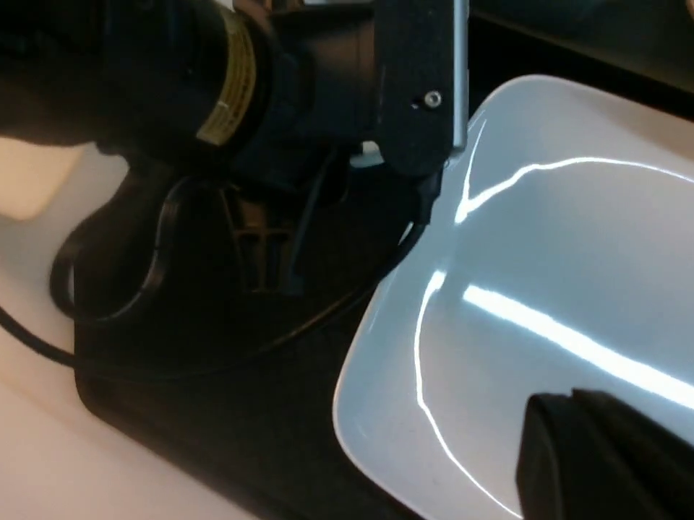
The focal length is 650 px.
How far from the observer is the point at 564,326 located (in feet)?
1.126

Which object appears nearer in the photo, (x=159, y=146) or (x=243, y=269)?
(x=159, y=146)

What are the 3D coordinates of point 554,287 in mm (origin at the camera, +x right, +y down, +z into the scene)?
(109, 14, 349)

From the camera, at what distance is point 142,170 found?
381 mm

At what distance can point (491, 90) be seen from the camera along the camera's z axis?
15.09 inches

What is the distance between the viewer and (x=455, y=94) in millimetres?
228

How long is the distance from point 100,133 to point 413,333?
20.6 cm

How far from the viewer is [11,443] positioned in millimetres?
378

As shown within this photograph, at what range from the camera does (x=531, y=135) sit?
14.44 inches

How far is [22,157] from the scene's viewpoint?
426 millimetres

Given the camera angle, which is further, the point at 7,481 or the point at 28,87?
the point at 7,481

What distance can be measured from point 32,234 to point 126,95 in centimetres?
26.3

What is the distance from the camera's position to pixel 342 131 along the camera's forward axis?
9.48 inches

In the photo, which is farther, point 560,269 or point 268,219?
point 560,269

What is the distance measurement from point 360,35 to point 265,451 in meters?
0.223

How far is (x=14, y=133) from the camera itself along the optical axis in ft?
0.619

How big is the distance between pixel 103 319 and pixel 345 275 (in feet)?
0.479

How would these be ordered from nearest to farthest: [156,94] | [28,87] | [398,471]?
[28,87] → [156,94] → [398,471]

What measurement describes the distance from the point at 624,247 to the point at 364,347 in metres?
0.146

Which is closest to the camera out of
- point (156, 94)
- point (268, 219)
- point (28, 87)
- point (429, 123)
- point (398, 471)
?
point (28, 87)

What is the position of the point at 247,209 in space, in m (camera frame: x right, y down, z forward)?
(-0.043, -0.022, 0.281)

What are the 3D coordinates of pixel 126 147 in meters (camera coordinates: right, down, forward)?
(-0.072, -0.037, 0.214)

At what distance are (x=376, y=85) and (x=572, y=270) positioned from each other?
17.3 centimetres
